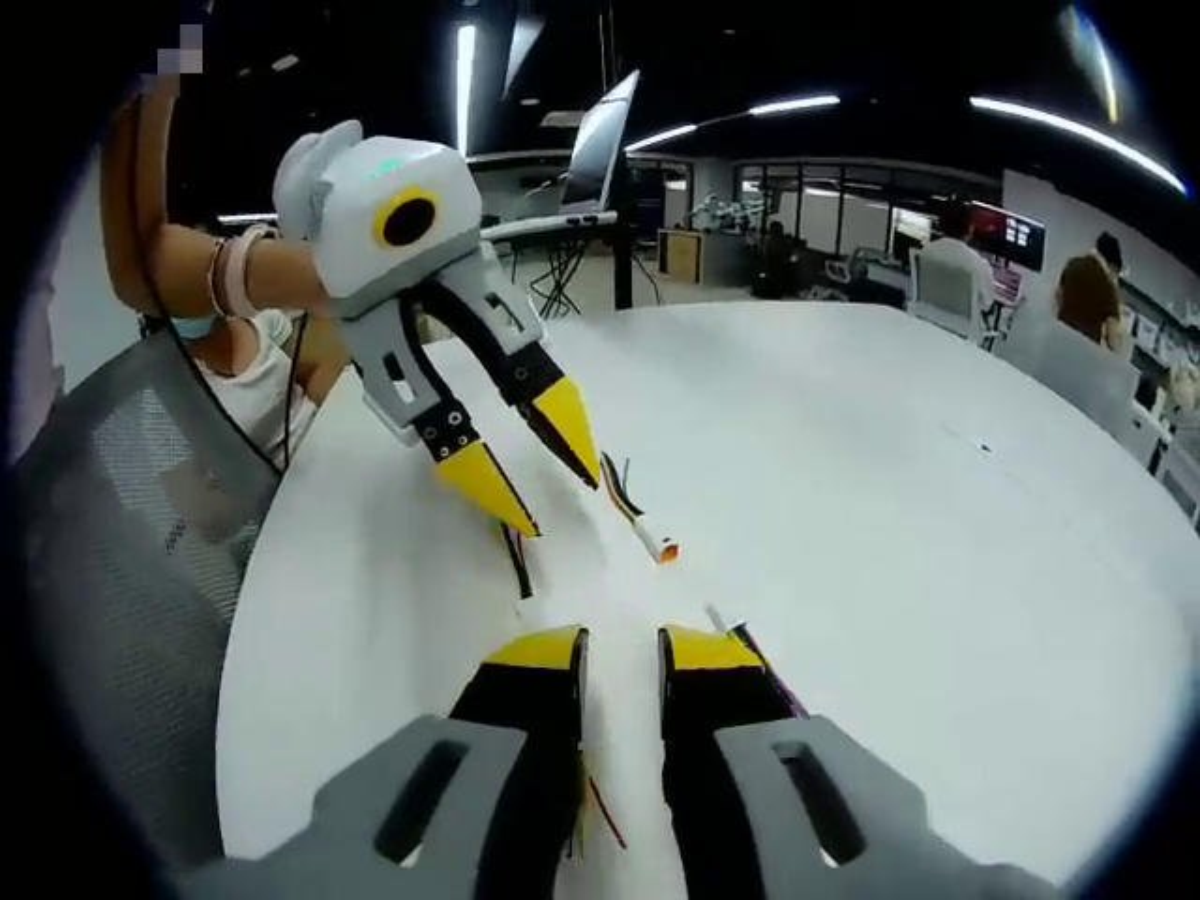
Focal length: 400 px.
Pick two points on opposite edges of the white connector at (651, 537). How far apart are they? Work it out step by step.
True size ~ 2.9 cm
Edge pixels: (634, 520), (674, 560)
Apparent size = sqrt((674 - 634)**2 + (560 - 520)**2) = 57 px
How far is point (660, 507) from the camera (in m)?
0.217
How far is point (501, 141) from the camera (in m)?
3.884
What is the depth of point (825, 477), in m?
0.234
